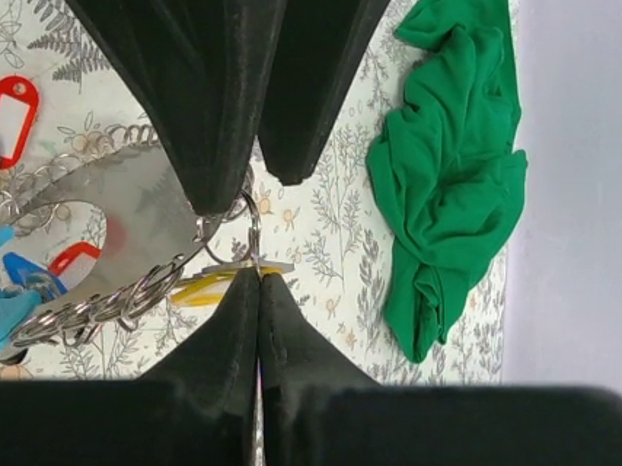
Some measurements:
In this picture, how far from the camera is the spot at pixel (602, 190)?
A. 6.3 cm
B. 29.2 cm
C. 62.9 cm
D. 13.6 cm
C. 62.9 cm
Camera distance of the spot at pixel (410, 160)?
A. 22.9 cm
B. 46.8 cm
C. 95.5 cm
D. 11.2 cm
B. 46.8 cm
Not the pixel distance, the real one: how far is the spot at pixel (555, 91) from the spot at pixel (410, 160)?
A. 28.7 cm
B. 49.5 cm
A. 28.7 cm
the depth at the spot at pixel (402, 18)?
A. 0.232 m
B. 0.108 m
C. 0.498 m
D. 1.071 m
C. 0.498 m
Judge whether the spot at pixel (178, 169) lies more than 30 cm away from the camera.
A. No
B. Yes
A. No
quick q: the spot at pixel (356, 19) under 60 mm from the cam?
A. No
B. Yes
A. No
